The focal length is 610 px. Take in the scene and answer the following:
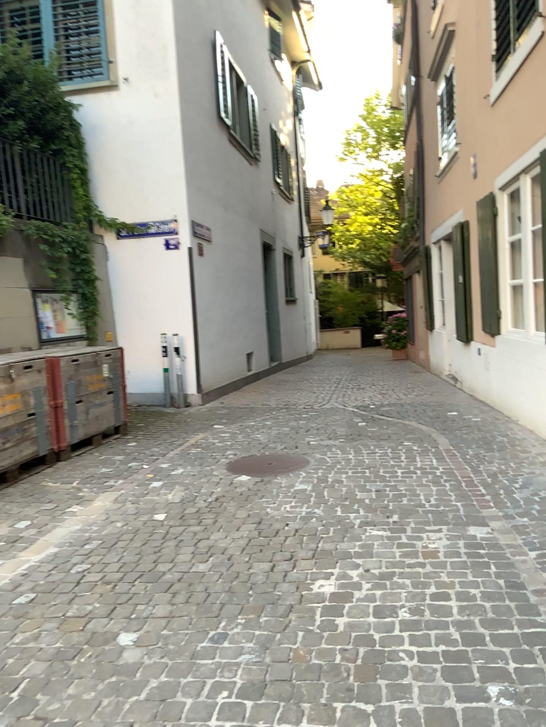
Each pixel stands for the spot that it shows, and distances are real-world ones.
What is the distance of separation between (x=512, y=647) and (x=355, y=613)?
0.58 meters

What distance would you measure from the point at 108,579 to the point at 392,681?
1531 millimetres

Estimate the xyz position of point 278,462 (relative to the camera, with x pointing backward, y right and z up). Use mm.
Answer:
(-4801, 55, -853)

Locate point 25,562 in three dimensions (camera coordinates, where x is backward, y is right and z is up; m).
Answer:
(-3.23, -1.31, -1.10)

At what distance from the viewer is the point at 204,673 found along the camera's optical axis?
6.80ft

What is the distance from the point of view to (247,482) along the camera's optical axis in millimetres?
4371

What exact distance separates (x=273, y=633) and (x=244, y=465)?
8.20 ft

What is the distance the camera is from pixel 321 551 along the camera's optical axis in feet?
9.87

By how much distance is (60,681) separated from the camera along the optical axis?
2123mm

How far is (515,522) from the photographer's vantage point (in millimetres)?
3141

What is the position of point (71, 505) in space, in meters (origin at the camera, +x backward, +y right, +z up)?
(-4.11, -1.36, -1.02)

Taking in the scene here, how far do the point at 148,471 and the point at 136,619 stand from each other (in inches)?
94.5

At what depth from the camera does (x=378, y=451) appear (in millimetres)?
4945

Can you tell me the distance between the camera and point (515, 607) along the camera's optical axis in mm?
2305

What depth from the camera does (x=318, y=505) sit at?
3719 mm

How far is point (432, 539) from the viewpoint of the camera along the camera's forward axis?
3.00 meters
